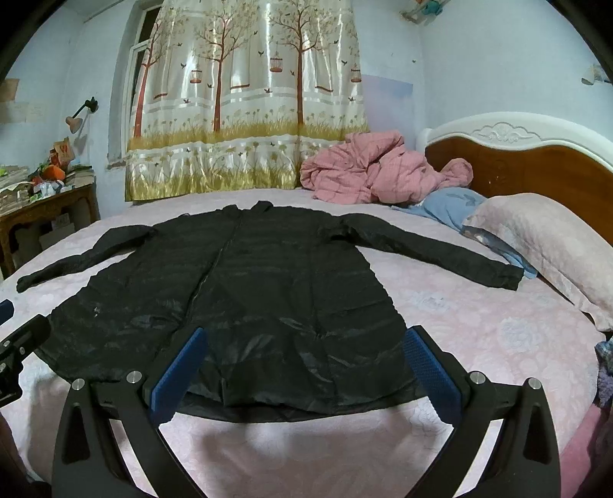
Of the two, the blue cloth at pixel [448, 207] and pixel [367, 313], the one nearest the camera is pixel [367, 313].
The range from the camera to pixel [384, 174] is 37 inches.
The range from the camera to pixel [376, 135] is 41 inches.
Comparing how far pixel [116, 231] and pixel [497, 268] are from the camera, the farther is pixel [116, 231].
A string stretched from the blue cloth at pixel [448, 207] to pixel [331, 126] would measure 35 inches.
